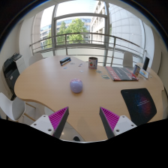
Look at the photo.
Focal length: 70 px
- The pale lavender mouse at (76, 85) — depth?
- 312 millimeters
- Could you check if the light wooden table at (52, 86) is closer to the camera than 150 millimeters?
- No
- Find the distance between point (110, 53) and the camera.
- 1649 millimeters
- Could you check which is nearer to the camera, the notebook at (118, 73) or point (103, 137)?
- Point (103, 137)
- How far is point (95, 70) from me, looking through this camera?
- 494 millimeters
